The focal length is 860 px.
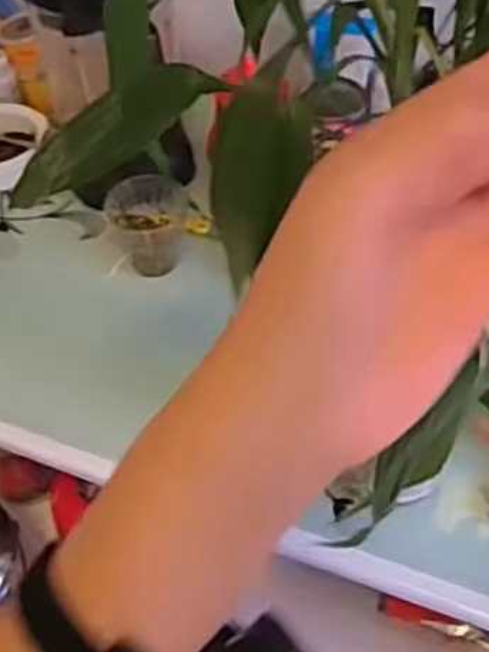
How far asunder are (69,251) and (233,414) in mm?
664

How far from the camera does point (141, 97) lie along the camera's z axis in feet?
1.382

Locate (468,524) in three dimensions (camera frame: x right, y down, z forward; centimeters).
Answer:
(17.8, 15.9, 69.8)

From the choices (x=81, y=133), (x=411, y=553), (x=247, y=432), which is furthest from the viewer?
(x=411, y=553)

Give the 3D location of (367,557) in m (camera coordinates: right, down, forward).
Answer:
(0.096, 0.183, 0.686)

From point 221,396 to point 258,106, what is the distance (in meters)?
0.110

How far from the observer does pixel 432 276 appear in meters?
0.287

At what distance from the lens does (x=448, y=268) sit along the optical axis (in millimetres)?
289

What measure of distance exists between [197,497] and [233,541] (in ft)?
0.072

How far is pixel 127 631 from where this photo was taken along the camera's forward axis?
286 millimetres

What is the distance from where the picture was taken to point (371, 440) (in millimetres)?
285

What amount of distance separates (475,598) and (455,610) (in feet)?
0.060

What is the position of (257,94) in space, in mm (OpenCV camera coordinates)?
(5, -83, 309)

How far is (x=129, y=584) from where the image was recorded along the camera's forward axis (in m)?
0.284

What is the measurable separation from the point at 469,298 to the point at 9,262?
0.688 metres

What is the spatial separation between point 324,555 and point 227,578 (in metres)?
0.412

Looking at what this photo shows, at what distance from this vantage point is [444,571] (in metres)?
0.680

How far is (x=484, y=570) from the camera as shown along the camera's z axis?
0.678 metres

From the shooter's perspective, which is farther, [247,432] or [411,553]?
[411,553]

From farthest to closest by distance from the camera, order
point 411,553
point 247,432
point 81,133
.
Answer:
point 411,553, point 81,133, point 247,432

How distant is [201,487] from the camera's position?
10.88 inches

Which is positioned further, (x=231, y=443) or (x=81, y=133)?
(x=81, y=133)
